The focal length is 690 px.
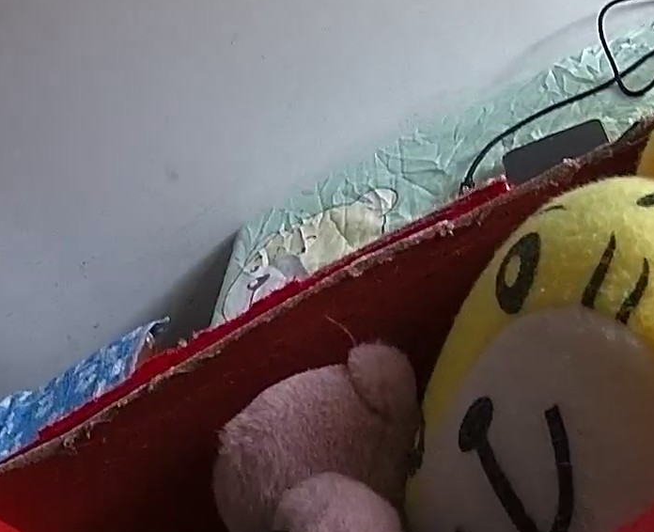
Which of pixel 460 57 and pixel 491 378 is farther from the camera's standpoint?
pixel 460 57

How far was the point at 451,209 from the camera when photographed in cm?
20.3

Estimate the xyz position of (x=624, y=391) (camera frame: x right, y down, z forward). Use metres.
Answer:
(0.052, 0.021, 0.114)

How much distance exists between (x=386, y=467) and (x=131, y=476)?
0.121 m

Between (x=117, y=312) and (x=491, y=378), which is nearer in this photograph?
(x=491, y=378)

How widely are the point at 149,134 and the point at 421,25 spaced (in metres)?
0.264

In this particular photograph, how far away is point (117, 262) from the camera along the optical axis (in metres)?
0.713

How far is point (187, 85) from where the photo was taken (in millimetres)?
612

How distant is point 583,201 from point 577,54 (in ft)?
1.592

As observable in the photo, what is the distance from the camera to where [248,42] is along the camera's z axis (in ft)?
1.934

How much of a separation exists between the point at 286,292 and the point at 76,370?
0.509 m

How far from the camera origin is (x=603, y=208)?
0.136m

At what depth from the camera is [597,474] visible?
11.3 centimetres

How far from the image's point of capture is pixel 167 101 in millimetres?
620

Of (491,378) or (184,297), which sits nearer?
(491,378)

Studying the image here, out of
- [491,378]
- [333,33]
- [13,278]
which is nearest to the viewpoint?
[491,378]

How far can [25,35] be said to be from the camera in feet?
1.908

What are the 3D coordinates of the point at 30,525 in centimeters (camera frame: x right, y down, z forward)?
(-12.7, 10.6, 26.3)

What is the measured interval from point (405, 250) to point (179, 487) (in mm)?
127

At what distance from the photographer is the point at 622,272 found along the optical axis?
121 millimetres

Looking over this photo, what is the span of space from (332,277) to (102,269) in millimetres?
564

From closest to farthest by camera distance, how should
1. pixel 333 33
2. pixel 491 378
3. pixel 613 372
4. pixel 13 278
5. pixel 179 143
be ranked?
pixel 613 372 → pixel 491 378 → pixel 333 33 → pixel 179 143 → pixel 13 278

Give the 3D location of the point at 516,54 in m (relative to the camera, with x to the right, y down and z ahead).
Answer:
(0.163, -0.190, 0.583)
